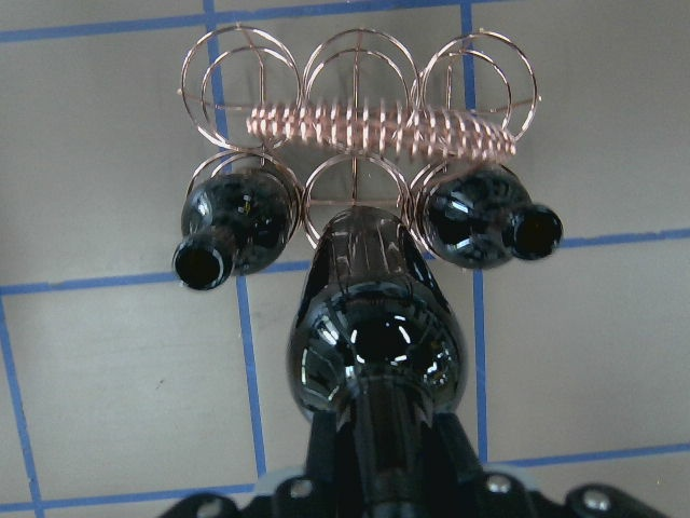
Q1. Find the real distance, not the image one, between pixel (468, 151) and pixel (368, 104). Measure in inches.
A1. 6.0 in.

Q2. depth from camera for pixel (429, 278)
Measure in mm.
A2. 238 mm.

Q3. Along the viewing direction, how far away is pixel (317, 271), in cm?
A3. 24.3 cm.

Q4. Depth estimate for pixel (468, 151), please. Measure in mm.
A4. 353 mm.

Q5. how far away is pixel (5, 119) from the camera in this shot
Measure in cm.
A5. 46.4 cm.

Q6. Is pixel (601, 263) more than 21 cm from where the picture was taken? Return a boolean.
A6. True

